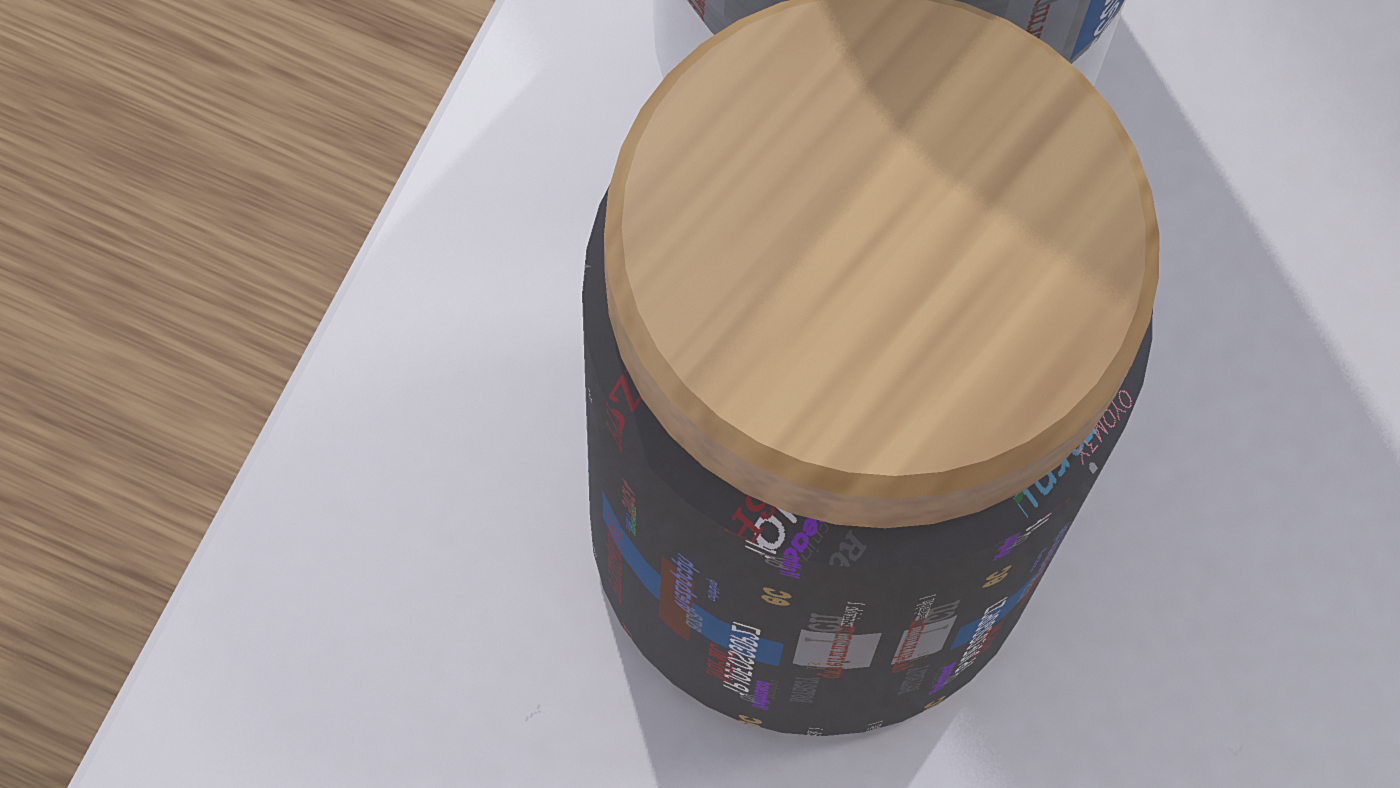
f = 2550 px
1. Quick one: depth of the jar @ x=856, y=352?
Options: 1827 millimeters | 288 millimeters | 986 millimeters | 533 millimeters
288 millimeters
2. Quick one: depth of the spot at x=1337, y=573?
Options: 400 millimeters | 183 millimeters | 39 millimeters | 84 millimeters
400 millimeters
3. Quick one: depth of the spot at x=209, y=621?
Options: 706 millimeters | 217 millimeters | 392 millimeters
392 millimeters
4. Quick one: depth of the spot at x=846, y=637?
Options: 329 millimeters | 535 millimeters
329 millimeters
5. Quick one: depth of the spot at x=865, y=162?
Options: 296 millimeters | 451 millimeters
296 millimeters
